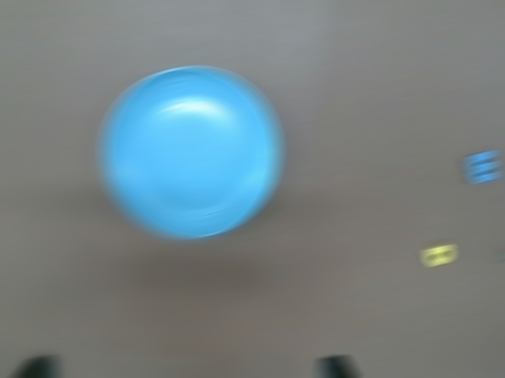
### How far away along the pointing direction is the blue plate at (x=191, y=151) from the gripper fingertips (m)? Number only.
0.377

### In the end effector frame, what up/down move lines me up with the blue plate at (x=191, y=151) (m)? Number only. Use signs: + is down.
-0.081

